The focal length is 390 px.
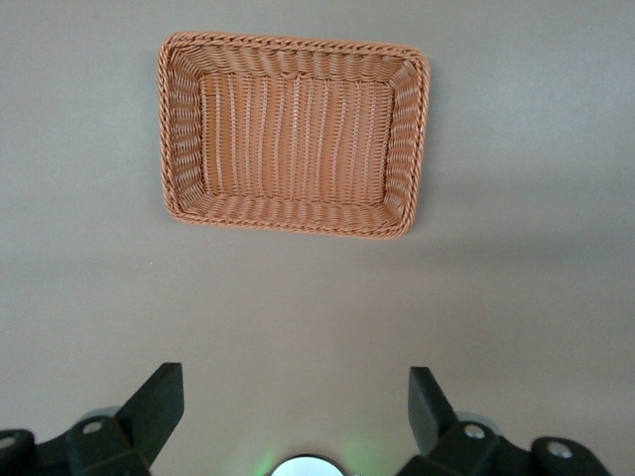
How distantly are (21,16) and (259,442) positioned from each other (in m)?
0.759

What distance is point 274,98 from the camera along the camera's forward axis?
545 mm

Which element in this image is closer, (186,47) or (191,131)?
(186,47)

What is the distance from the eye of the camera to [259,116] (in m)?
0.552

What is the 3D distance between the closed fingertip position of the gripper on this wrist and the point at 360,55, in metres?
0.436

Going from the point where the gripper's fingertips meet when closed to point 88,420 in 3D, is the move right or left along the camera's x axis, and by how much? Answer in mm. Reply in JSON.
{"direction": "left", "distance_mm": 56}

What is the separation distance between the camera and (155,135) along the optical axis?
0.568 meters

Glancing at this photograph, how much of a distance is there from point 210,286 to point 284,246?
0.139 m

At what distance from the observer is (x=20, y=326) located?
0.652 m

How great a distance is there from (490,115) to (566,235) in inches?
8.58

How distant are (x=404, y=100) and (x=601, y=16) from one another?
0.283 m

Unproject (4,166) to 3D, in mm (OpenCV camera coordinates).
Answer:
(-487, -117, 587)

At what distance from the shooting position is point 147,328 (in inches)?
25.36

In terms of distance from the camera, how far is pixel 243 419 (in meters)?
0.679

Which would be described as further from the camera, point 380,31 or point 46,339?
point 46,339

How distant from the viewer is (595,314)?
607 millimetres

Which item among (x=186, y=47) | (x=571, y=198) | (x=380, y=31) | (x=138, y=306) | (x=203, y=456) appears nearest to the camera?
(x=186, y=47)

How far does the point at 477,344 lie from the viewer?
0.627 meters

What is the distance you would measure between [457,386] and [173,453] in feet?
1.732

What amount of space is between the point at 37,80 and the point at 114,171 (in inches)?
6.40

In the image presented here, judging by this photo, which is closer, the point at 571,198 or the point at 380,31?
the point at 380,31

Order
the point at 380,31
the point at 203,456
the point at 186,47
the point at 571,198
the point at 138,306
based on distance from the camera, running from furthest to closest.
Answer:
1. the point at 203,456
2. the point at 138,306
3. the point at 571,198
4. the point at 380,31
5. the point at 186,47

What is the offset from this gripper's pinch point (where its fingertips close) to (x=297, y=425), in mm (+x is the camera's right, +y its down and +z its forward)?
(-31, 263, 513)

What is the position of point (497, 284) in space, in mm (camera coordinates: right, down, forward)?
(278, 66, 601)

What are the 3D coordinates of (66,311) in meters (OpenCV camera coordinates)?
(-0.427, 0.117, 0.642)

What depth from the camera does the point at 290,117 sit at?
550 millimetres

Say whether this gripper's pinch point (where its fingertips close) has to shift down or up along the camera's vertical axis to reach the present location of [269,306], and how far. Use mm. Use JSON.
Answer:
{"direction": "down", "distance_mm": 43}
